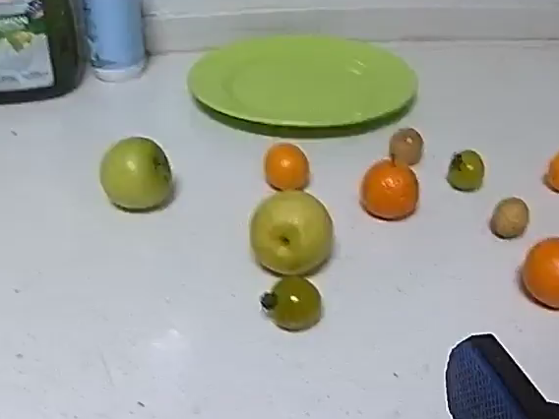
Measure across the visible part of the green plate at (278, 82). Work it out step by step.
Actual size ≈ 22.0 cm
Edge pixels: (188, 82), (416, 82)
Size in the image = 416 - 188 = 228 px
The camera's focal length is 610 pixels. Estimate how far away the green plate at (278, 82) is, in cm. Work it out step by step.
Distance = focal length * actual size / size in the image = 610 * 22.0 / 228 = 58.9 cm
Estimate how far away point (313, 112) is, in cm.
53.8
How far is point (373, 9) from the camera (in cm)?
68.8
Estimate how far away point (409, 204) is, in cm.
38.8
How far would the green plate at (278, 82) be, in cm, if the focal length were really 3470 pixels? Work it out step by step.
Distance = focal length * actual size / size in the image = 3470 * 22.0 / 228 = 334.8 cm
